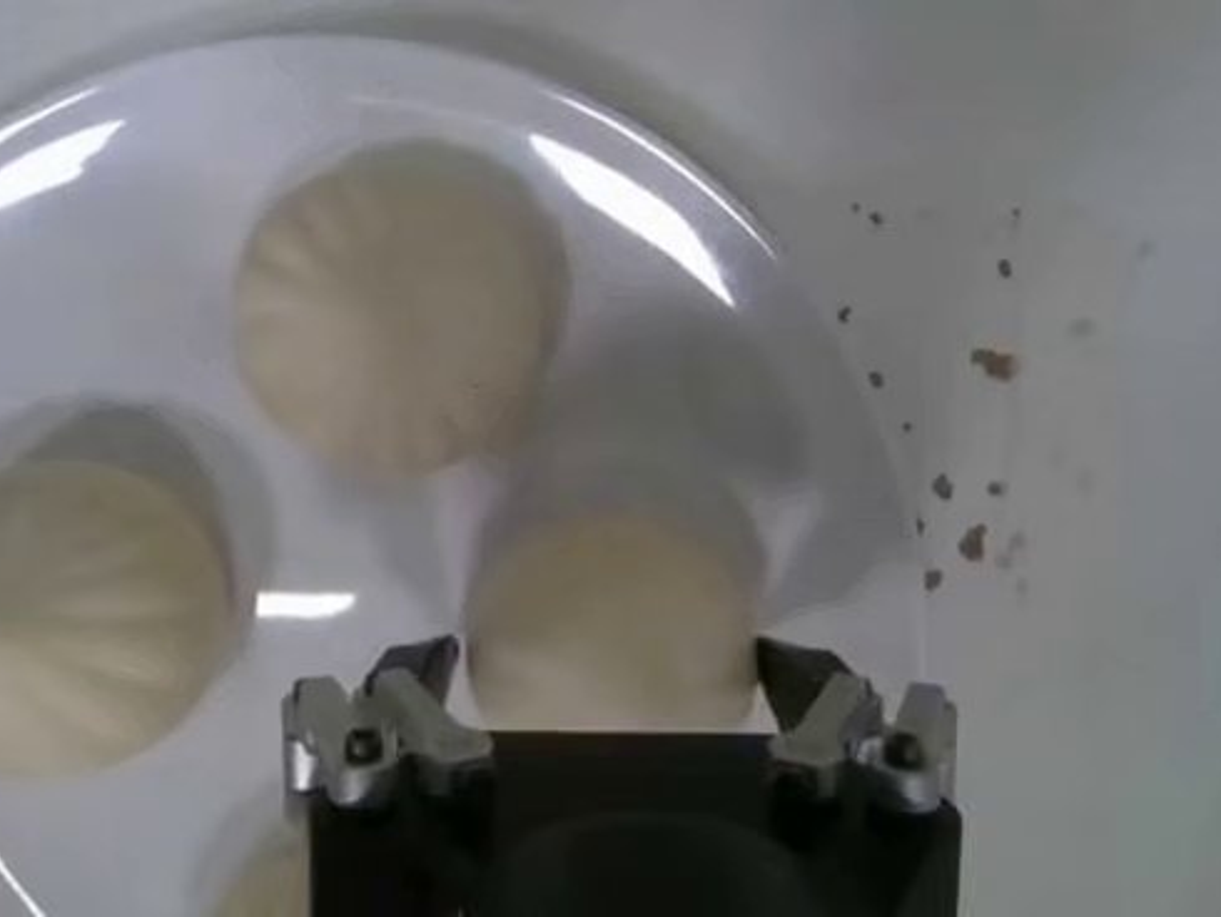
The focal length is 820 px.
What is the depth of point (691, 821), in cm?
13.6
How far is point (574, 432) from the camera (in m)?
0.24
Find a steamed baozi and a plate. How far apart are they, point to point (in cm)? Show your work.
Steamed baozi: pixel (56, 616), depth ≈ 19.8 cm
Plate: pixel (6, 332), depth ≈ 22.3 cm
Offset in the image plane ≈ 7.9 cm
Depth offset = 22.3 - 19.8 = 2.5 cm
Straight-line distance = √(offset in the image plane² + depth offset²) = √(7.9² + 2.5²) = 8.3 cm
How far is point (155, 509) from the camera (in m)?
0.22
